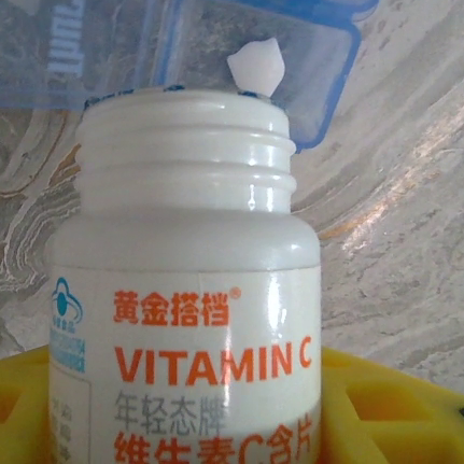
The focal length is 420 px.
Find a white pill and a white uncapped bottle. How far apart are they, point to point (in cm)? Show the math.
White pill: pixel (258, 66), depth ≈ 10.8 cm
White uncapped bottle: pixel (187, 271), depth ≈ 5.6 cm
Offset across the image ≈ 4.9 cm
Depth offset = 10.8 − 5.6 = 5.2 cm
Distance = √(offset across the image² + depth offset²) = √(4.9² + 5.2²) = 7.1 cm
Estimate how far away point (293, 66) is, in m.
0.107
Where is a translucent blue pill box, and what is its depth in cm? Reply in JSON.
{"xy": [318, 54], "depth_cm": 10.5}
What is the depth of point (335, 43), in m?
0.103
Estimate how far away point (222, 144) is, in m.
0.062
